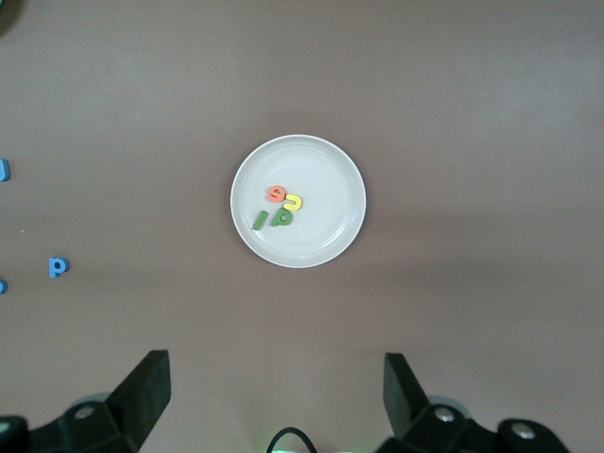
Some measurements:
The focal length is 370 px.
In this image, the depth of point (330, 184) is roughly 55.0 cm.
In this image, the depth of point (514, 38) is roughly 50.6 cm.
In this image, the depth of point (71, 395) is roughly 64.2 cm.
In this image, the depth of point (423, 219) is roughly 56.9 cm.
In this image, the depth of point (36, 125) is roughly 52.9 cm.
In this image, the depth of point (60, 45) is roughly 50.4 cm.
